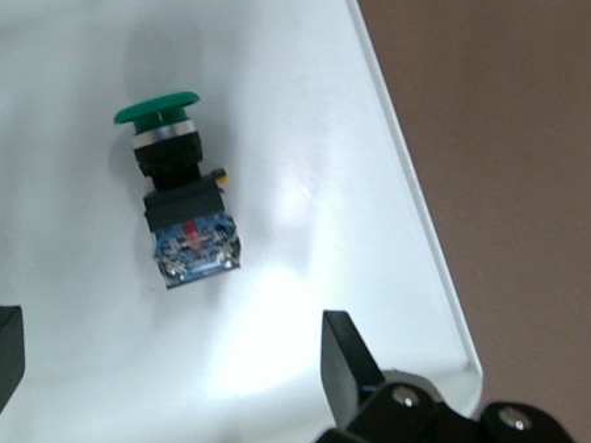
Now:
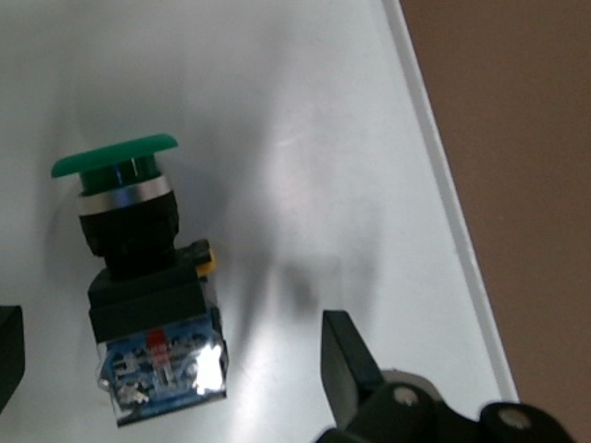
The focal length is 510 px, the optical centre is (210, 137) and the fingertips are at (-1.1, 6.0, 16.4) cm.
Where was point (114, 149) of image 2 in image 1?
[155, 102]
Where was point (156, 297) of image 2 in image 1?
[190, 200]
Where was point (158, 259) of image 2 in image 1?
[189, 175]
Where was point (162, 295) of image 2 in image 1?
[193, 198]
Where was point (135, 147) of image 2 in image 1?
[170, 101]
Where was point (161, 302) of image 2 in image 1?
[193, 203]
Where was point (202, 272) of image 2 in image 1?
[220, 184]
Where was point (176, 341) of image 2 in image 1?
[205, 229]
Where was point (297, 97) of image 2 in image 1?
[284, 65]
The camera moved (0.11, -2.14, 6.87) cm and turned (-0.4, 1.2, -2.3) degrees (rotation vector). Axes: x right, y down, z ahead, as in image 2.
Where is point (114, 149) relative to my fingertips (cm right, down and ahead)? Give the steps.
In image 1: (155, 102)
Lens distortion: small
With the camera's turn undone = (155, 102) rotated by (0.4, -1.2, 2.3) degrees = (146, 96)
Disparity in y = 96 - 149 = -53 px
Pixels from centre = 96 - 137 = -41 px
Depth = (focal length × move down - pixels from centre × move ahead) / disparity = (510 × (-2.14) - (-41) × 6.87) / (-53) = (-1091.4 - (-281.67)) / (-53) = -809.73 / (-53) = 15.3 cm
Right of the camera = (x - centre x) × depth / focal length = (114 - 210) × 15.3 / 510 = -2.9 cm
Down from the camera = (y - centre y) × depth / focal length = (149 - 137) × 15.3 / 510 = 0.4 cm
Offset = (right, down, depth) - fingertips = (-2.9, 0.4, 15.3) - (-1.1, 6.0, 16.4) = (-1.8, -5.6, -1.1) cm
Would closing now pinch that exact spot? no
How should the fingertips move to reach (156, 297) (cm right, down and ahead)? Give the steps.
In image 1: (190, 200)
Lens distortion: small
With the camera's turn undone = (190, 200) rotated by (0.4, -1.2, 2.3) degrees = (177, 195)
Disparity in y = 195 - 297 = -102 px
Pixels from centre = 195 - 137 = 58 px
Depth = (focal length × move down - pixels from centre × move ahead) / disparity = (510 × (-2.14) - 58 × 6.87) / (-102) = (-1091.4 - 398.46) / (-102) = -1489.86 / (-102) = 14.6 cm
Right of the camera = (x - centre x) × depth / focal length = (156 - 210) × 14.6 / 510 = -1.5 cm
Down from the camera = (y - centre y) × depth / focal length = (297 - 137) × 14.6 / 510 = 4.6 cm
Offset = (right, down, depth) - fingertips = (-1.5, 4.6, 14.6) - (-1.1, 6.0, 16.4) = (-0.4, -1.4, -1.8) cm
Would closing now pinch that exact spot? maybe
